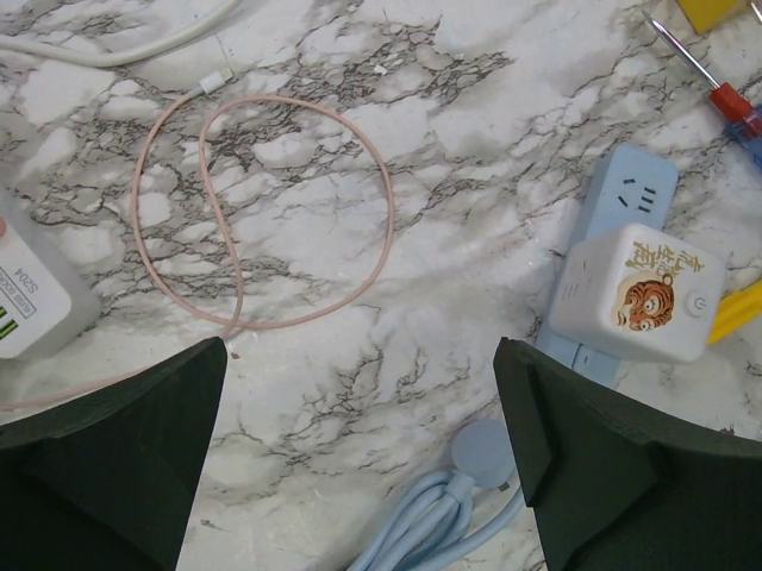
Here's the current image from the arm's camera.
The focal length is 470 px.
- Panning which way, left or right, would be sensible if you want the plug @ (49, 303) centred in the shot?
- left
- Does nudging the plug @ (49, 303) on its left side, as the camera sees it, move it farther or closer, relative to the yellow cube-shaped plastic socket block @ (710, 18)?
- closer
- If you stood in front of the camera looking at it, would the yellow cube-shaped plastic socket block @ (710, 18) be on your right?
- no
